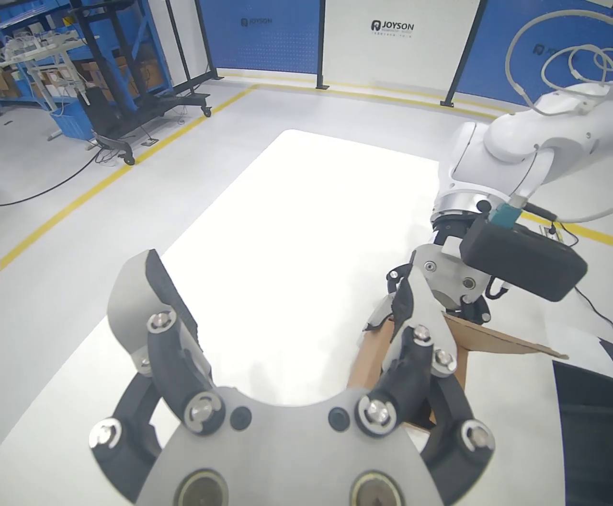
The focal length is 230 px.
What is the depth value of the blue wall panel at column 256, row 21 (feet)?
8.1
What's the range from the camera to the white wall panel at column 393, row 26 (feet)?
6.9
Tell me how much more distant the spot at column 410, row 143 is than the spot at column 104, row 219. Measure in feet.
1.6
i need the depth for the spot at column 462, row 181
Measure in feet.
0.8
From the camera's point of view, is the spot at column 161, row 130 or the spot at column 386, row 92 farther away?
spot at column 386, row 92
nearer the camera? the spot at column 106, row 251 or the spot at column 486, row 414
spot at column 486, row 414
